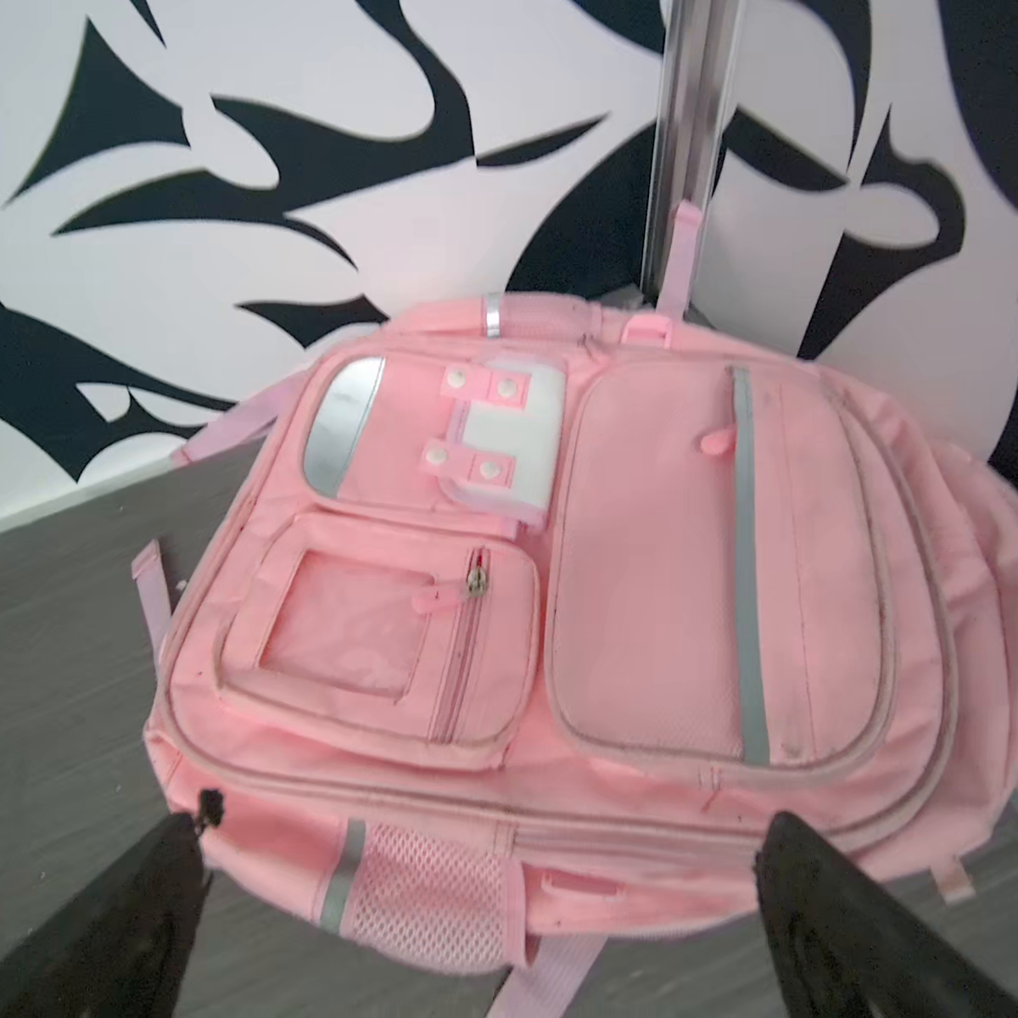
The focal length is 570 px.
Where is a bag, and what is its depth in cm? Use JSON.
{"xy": [607, 591], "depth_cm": 27.4}
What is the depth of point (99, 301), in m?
0.382
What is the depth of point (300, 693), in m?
0.270
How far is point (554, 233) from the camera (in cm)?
44.8
